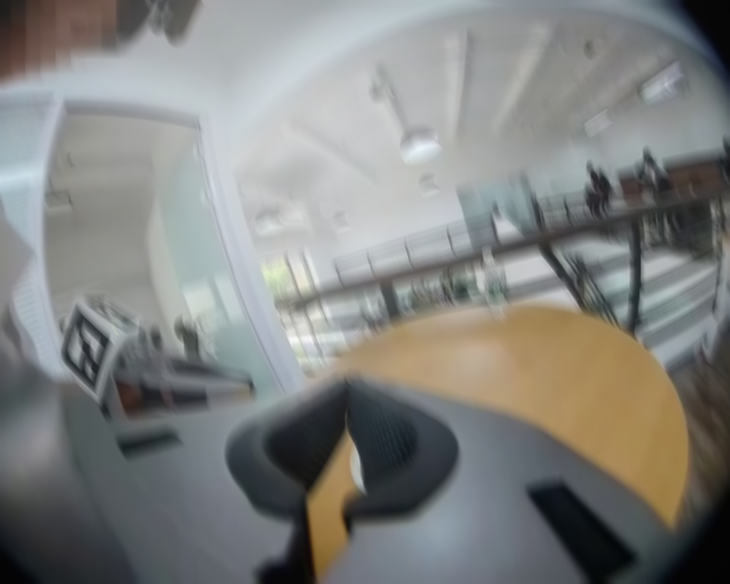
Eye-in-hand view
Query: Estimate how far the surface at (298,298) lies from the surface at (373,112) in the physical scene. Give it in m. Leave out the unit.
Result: 3.67
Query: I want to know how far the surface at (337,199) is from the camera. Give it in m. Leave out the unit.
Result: 5.42
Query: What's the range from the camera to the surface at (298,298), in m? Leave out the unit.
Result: 1.16
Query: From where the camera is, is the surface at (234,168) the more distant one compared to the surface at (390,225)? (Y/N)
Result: N
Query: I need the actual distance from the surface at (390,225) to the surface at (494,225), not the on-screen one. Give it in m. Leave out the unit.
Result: 3.18
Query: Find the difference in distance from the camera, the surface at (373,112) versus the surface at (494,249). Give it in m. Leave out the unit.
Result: 1.94
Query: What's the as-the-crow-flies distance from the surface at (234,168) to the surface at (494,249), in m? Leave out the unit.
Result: 1.87
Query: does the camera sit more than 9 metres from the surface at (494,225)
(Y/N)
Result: N
